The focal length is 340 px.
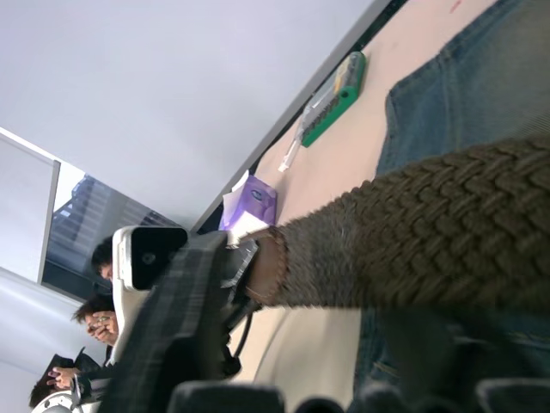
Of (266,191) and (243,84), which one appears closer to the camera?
(266,191)

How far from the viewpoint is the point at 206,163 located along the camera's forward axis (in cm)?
116.2

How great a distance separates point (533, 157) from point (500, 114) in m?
0.179

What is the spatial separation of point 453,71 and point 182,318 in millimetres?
313

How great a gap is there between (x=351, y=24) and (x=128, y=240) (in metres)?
0.652

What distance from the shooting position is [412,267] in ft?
0.230

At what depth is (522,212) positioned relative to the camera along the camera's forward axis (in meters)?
0.064

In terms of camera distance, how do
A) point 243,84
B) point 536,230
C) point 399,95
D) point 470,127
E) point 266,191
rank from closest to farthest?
point 536,230, point 470,127, point 399,95, point 266,191, point 243,84

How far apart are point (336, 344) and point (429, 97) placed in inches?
8.97

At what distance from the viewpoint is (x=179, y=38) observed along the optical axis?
0.851m

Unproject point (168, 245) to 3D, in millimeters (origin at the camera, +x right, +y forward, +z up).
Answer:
(-74, 232, -27)

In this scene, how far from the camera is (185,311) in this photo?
0.064 metres

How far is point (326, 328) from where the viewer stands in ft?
0.902

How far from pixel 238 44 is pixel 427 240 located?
847 mm

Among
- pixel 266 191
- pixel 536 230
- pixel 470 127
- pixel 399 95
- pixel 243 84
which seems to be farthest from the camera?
pixel 243 84

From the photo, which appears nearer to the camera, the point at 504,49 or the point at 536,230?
the point at 536,230

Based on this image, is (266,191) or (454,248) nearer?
(454,248)

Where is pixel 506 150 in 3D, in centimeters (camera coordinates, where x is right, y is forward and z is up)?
(4.8, 6.9, 1.2)

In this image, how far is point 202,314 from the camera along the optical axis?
2.51 inches

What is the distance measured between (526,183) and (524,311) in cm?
2.5

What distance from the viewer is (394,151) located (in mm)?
310

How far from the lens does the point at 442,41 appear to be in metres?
0.339

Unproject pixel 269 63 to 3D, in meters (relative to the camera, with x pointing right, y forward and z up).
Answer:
(-0.016, 0.813, 0.346)
